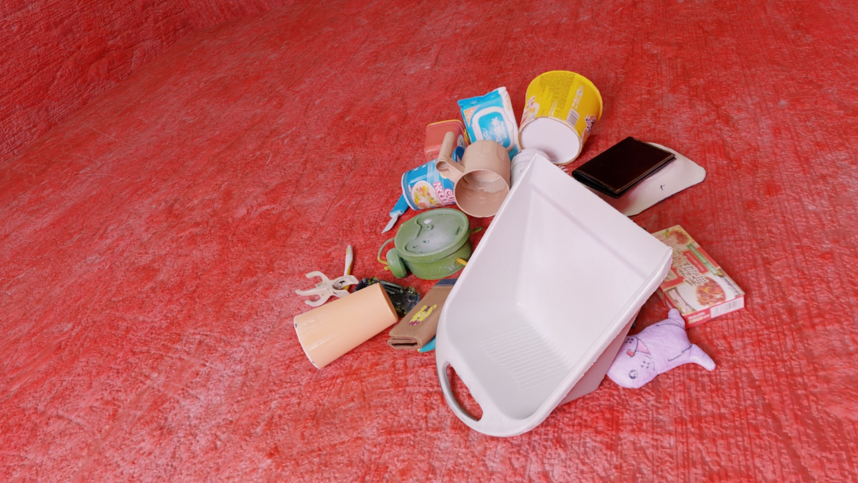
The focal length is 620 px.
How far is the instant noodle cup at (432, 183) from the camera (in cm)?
105.1
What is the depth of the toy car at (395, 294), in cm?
88.3
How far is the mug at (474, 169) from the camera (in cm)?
94.6
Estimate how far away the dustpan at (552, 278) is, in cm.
66.2
